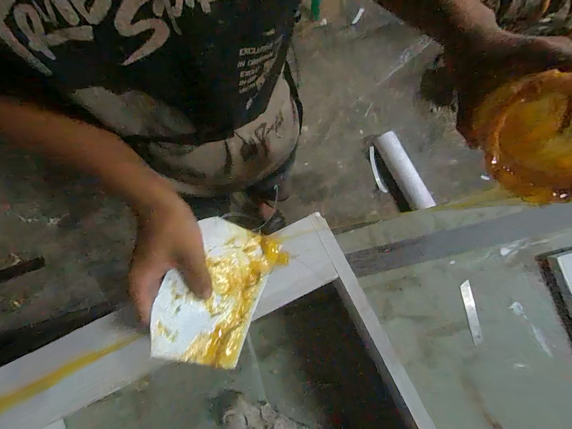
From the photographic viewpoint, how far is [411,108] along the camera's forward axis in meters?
1.469

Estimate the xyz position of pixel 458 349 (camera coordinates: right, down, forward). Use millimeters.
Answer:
(288, 226, 436)

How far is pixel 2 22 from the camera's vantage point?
15.3 cm

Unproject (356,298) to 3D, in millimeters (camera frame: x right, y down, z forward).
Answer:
(88, 105, 326)

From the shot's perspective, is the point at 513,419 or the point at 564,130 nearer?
the point at 564,130

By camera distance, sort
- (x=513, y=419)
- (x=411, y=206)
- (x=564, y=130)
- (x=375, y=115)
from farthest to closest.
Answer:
(x=375, y=115) > (x=411, y=206) > (x=513, y=419) > (x=564, y=130)

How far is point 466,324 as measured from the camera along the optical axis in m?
0.441

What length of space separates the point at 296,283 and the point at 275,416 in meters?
0.239

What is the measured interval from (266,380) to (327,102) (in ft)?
4.424

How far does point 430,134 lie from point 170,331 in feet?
5.094

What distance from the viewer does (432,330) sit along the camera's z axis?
440mm

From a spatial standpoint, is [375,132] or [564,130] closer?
[564,130]

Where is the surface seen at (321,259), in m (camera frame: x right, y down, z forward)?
(0.046, 0.059, 0.340)

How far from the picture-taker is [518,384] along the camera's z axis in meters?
0.426

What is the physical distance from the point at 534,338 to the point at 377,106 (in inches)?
47.95

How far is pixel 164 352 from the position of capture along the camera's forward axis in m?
0.263

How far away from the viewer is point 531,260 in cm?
44.8

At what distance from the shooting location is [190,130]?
0.329 meters

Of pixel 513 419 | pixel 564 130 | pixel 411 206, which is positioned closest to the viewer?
pixel 564 130

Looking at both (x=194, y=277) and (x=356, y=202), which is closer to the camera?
(x=194, y=277)

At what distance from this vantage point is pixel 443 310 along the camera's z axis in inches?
17.56

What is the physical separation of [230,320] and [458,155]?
1439mm

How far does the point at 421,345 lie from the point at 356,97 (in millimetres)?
1284
